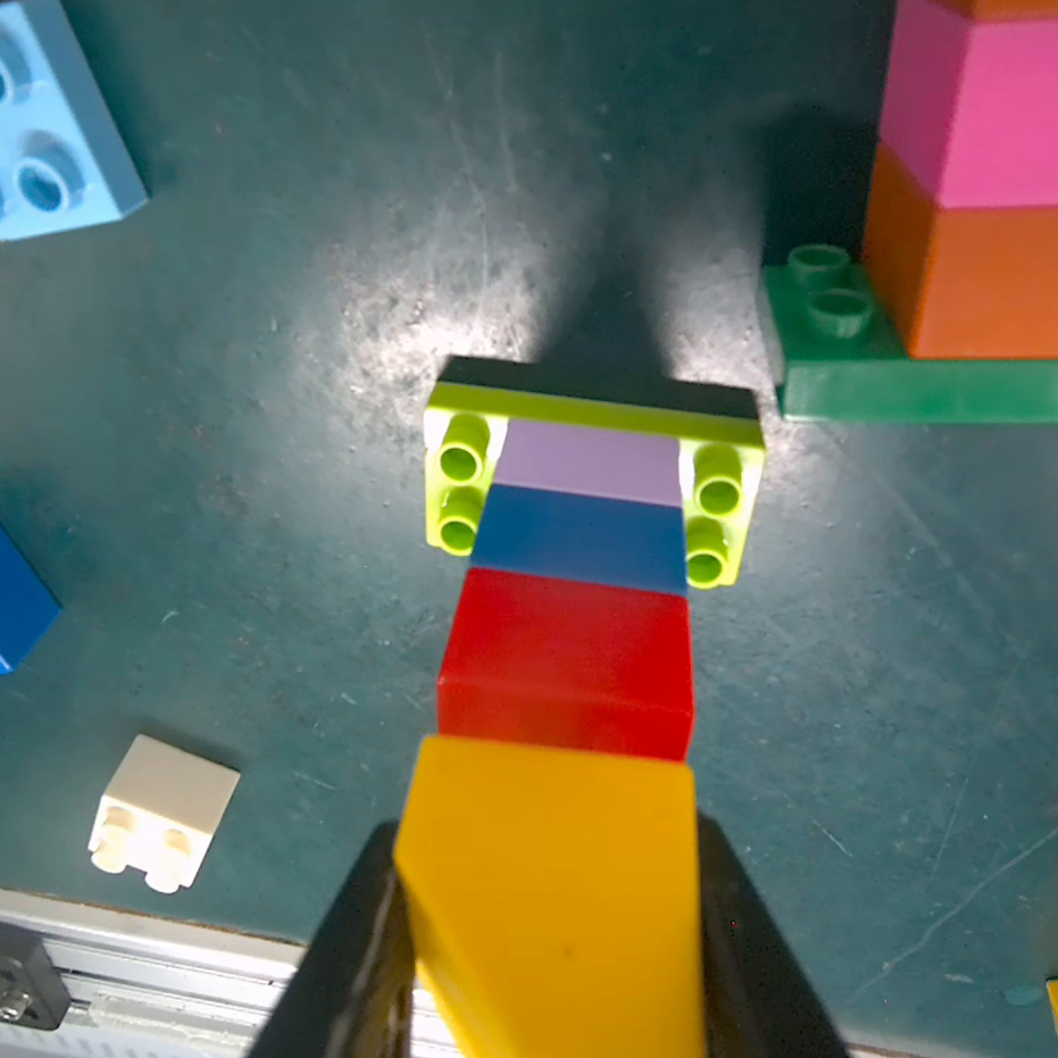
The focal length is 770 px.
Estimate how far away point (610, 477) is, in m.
0.116
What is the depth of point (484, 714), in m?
0.091
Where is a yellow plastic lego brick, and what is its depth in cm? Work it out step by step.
Pixel: (549, 841)
Edge pixels: (414, 938), (698, 926)
Size in the image = √((698 - 414)² + (938 - 926)²) = 284 px
Physical size ≈ 2.8 cm
Distance from the camera = focal length × physical size / size in the image = 770 × 2.8 / 284 = 7.6 cm
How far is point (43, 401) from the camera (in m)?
0.169
